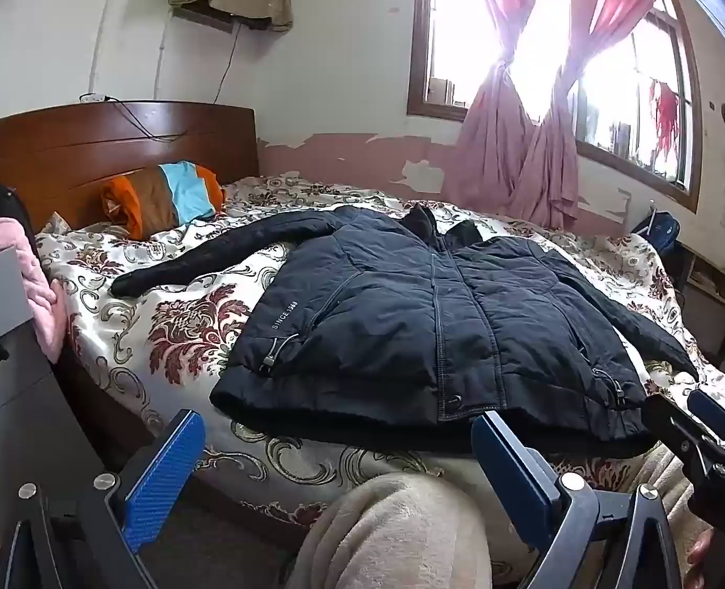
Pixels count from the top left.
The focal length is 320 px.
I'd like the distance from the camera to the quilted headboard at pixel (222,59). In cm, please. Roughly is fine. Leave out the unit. can't see any quilted headboard
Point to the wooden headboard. (119,141)
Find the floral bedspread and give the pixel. (177,324)
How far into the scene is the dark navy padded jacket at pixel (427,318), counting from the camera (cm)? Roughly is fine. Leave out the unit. 32
